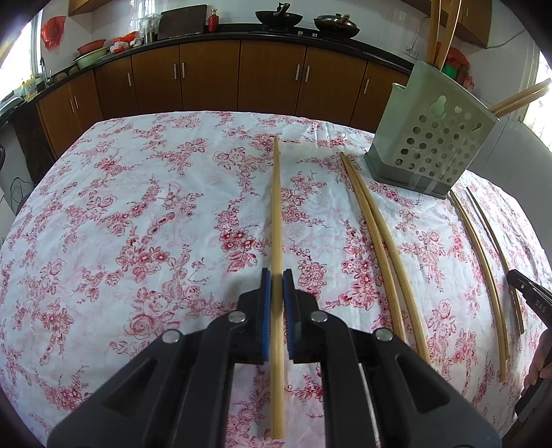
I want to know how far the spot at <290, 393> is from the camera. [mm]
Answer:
about 87mm
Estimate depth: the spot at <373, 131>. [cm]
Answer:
about 127.9cm
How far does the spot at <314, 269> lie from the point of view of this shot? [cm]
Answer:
about 13.8cm
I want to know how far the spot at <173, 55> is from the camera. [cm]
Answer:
about 86.7cm
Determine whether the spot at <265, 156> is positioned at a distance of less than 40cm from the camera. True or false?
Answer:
true
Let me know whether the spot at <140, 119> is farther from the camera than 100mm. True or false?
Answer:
true
